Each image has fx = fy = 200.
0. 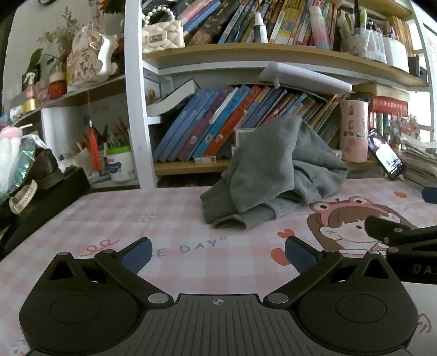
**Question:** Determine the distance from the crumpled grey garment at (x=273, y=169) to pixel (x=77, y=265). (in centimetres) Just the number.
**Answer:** 28.8

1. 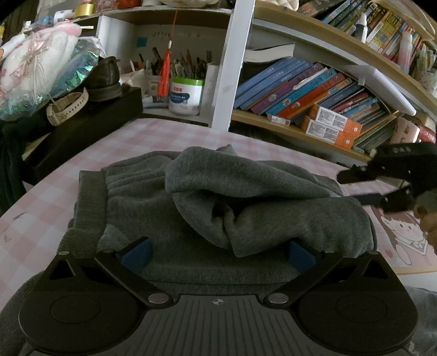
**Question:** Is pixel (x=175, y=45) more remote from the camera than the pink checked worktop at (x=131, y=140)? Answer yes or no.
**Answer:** yes

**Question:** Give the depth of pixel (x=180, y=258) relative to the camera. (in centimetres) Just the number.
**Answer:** 13.2

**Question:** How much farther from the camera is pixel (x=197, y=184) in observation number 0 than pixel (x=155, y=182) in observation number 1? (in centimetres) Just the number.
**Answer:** 35.4

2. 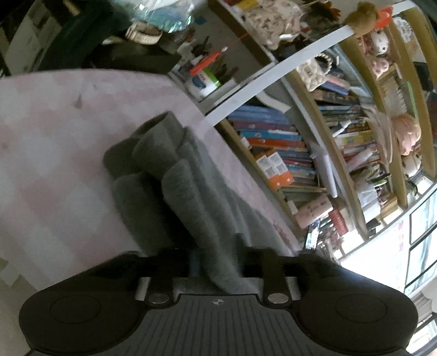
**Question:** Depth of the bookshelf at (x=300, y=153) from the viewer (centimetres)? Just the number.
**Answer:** 75.1

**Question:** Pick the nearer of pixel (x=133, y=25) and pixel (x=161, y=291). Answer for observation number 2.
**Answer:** pixel (x=161, y=291)

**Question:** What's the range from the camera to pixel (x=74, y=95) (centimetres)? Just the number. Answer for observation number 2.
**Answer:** 15.5

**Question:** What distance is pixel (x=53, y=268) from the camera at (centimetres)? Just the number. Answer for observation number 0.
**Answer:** 6.3

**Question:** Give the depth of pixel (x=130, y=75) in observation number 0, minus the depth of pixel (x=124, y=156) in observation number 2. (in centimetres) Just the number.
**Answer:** 22.4

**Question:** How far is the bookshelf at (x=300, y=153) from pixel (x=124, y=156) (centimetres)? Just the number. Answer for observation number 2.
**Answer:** 72.1

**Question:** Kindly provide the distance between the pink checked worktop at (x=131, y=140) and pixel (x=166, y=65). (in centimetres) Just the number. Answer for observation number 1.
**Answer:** 22.2

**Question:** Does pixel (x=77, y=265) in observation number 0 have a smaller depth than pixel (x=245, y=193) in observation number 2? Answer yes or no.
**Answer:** yes

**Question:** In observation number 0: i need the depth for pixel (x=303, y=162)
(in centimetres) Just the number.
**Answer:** 34.8

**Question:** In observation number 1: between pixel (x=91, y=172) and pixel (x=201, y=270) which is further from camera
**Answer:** pixel (x=91, y=172)

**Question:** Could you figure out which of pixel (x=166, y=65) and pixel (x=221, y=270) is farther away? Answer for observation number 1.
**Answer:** pixel (x=166, y=65)

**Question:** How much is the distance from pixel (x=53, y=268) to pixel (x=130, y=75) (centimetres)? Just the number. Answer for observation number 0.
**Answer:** 46.0

